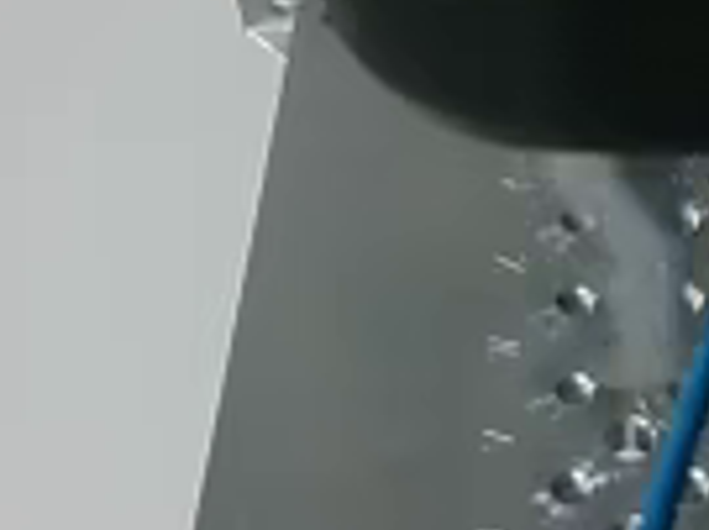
### How far away from the viewer does the surface at (86,385) sit in cm? No need to be exact.
~31 centimeters

### I'd like the distance from the camera to the surface at (559,249). Measure in cm. No need to be exact.
~30 centimeters

### How far into the scene is the surface at (202,2), counting from the camera in cm? No need to be exact.
~38 centimeters

### How far does the camera sit from the surface at (154,343) in cm? No need to be exact.
~31 centimeters

### the depth at the surface at (464,396) in cm? No need to be exact.
~28 centimeters

### whether the surface at (475,354) is farther from the viewer than the surface at (181,86)
no

### Distance between the surface at (86,385) and the surface at (464,396) please
Measure in cm. No need to be exact.
~7 centimeters

